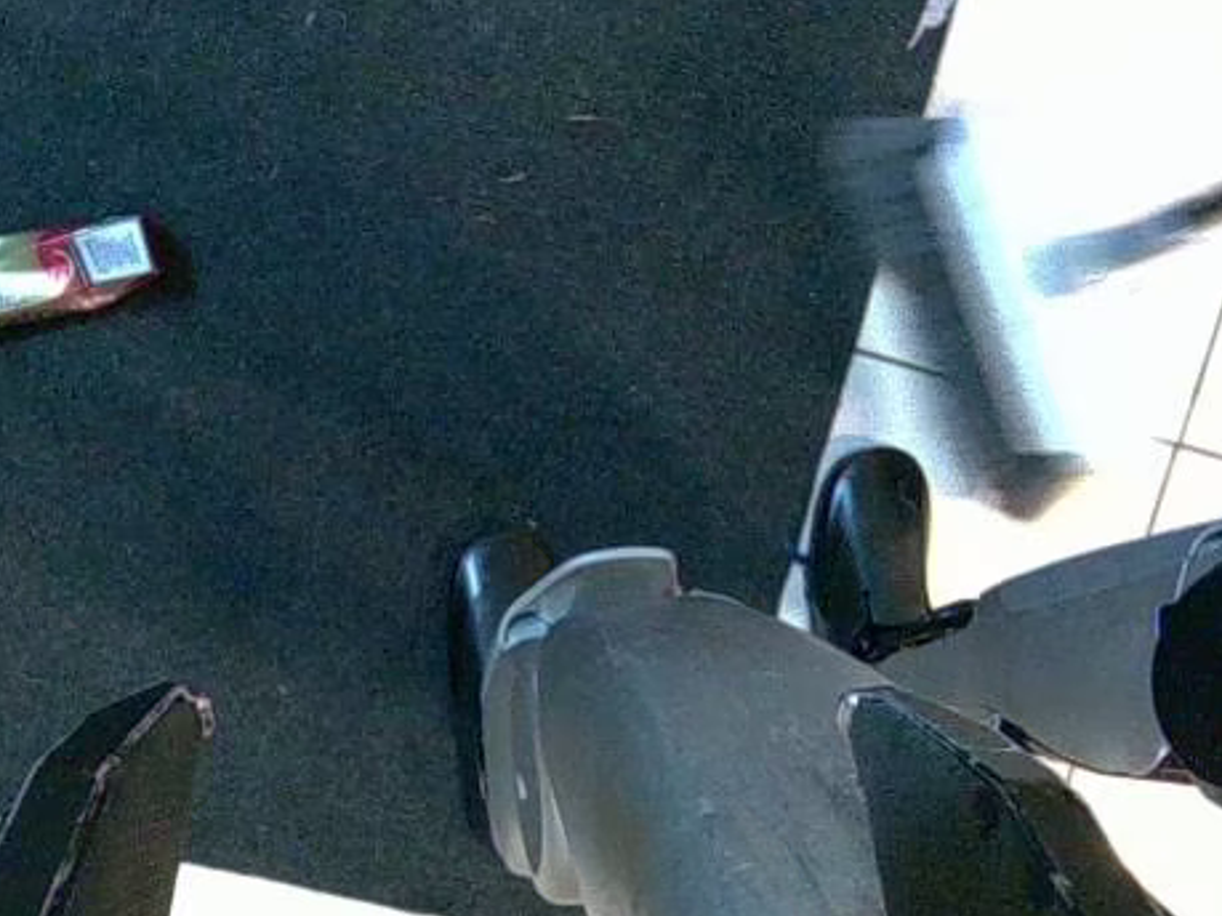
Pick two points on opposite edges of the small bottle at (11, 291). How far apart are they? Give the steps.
Real size: about 4.6 cm
Edge pixels: (1, 236), (18, 323)
Size in pixels = sqrt((18 - 1)^2 + (323 - 236)^2) = 89 px
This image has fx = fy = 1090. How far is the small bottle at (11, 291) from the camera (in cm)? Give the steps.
Depth = focal length * real size / size in pixels = 1090 * 4.6 / 89 = 56.3 cm
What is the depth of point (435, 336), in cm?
62.8
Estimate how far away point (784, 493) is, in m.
0.66
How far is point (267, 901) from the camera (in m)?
0.67
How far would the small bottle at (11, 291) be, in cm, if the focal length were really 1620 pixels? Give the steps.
Depth = focal length * real size / size in pixels = 1620 * 4.6 / 89 = 83.7 cm
